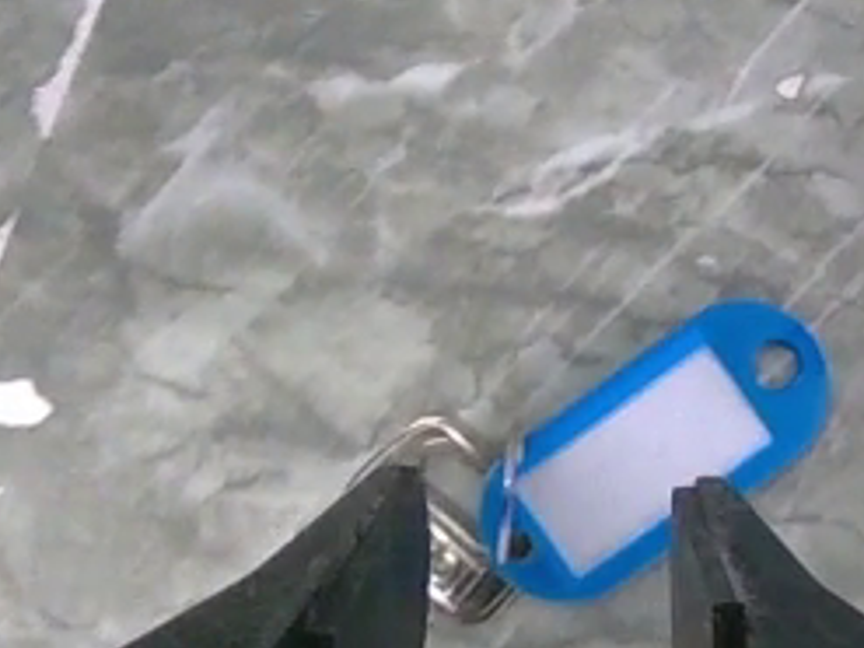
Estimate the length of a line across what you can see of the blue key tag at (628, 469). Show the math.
Physical size ≈ 4.9 cm
Endpoints: (495, 563), (816, 339)
Size in the image = √((816 - 495)² + (563 - 339)²) = 391 px
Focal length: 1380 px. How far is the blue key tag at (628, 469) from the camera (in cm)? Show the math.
Depth = focal length · physical size / size in the image = 1380 · 4.9 / 391 = 17.3 cm
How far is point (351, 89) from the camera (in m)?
0.172
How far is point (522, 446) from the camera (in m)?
0.172
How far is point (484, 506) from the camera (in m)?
0.173
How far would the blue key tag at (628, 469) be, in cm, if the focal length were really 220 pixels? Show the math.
Depth = focal length · physical size / size in the image = 220 · 4.9 / 391 = 2.8 cm
